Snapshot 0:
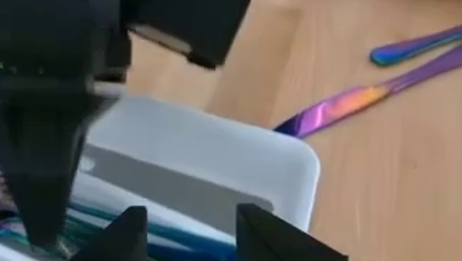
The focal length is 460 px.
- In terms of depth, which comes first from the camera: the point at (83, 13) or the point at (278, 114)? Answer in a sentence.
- The point at (83, 13) is closest.
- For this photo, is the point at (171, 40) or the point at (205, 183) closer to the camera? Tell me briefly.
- the point at (171, 40)
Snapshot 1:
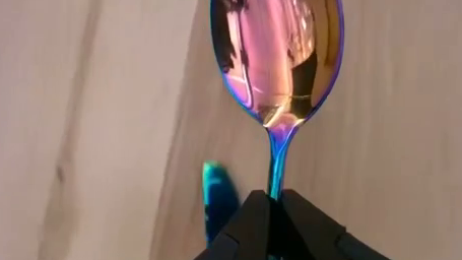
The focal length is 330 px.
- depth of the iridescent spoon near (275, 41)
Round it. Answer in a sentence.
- I'd estimate 10 cm.
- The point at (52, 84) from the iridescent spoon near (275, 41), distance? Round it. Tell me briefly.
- Roughly 10 cm.
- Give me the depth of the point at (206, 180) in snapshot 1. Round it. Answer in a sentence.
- That's 14 cm.
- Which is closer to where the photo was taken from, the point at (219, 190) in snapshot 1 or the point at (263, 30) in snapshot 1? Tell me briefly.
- Should be the point at (263, 30) in snapshot 1.
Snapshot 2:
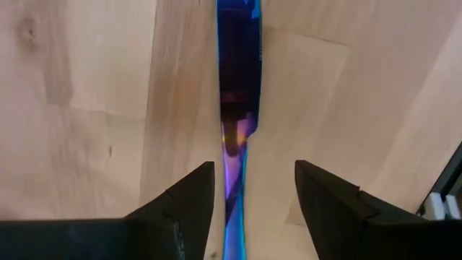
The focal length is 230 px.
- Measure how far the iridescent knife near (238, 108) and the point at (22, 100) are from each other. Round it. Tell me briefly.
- Estimated: 10 cm.
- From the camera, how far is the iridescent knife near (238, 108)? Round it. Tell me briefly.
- About 11 cm.
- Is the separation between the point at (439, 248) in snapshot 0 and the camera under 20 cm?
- No
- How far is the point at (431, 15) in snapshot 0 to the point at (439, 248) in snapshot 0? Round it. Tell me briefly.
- About 24 cm apart.
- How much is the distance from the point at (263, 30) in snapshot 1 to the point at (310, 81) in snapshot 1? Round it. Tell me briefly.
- About 2 cm.
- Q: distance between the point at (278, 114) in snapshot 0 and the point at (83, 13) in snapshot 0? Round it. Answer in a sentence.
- My estimate is 24 cm.
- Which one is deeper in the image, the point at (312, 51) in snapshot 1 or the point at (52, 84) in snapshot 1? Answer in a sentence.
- The farther one is the point at (52, 84) in snapshot 1.
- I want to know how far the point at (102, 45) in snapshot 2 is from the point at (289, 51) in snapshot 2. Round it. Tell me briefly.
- About 8 cm.
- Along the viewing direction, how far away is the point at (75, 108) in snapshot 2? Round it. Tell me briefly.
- 11 cm.
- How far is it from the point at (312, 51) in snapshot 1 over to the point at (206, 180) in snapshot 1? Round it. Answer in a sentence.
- It comes to 7 cm.
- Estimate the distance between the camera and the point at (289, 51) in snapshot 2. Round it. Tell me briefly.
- Looks like 11 cm.
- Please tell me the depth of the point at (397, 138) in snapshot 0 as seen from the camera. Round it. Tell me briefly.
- Somewhere near 35 cm.
